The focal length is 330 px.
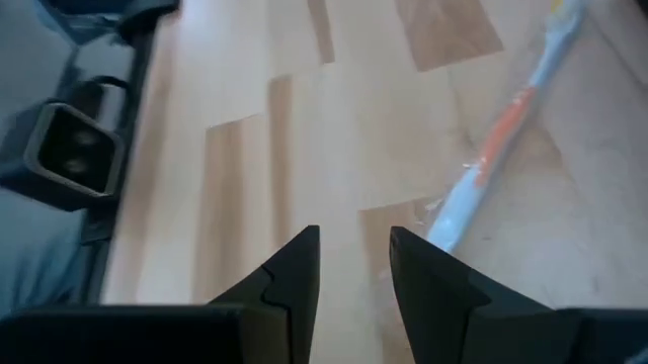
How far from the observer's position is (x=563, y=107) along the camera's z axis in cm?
14.9

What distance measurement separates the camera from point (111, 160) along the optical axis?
0.196 meters

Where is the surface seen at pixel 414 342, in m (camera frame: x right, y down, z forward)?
(0.023, 0.040, 0.083)

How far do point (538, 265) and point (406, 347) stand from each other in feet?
0.194

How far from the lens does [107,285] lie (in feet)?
0.574

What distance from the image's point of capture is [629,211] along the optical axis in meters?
0.124

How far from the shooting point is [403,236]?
0.094 m

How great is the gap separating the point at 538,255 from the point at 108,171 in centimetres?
22.3

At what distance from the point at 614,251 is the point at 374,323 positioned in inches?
3.65

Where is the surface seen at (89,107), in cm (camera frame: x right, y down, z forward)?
(-14.9, -4.8, 20.7)

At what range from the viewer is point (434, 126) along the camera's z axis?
163 mm

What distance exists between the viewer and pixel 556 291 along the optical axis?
0.392 feet

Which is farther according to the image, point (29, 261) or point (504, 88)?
point (29, 261)

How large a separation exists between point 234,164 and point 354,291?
99mm

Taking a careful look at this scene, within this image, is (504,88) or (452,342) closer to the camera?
(452,342)

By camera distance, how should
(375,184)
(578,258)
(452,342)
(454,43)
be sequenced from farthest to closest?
1. (454,43)
2. (375,184)
3. (578,258)
4. (452,342)

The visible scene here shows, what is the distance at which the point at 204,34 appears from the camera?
0.825 ft

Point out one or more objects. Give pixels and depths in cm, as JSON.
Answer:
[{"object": "toothbrush", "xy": [503, 137], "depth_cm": 15.0}]
